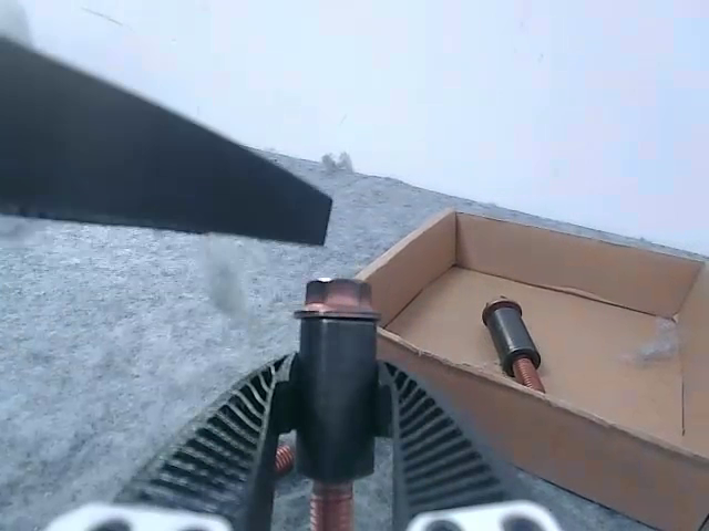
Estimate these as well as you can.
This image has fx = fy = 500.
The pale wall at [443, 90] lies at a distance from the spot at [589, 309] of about 9.9 in.
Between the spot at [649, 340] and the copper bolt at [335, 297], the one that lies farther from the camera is the spot at [649, 340].
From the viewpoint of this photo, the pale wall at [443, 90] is 17.9 in away.
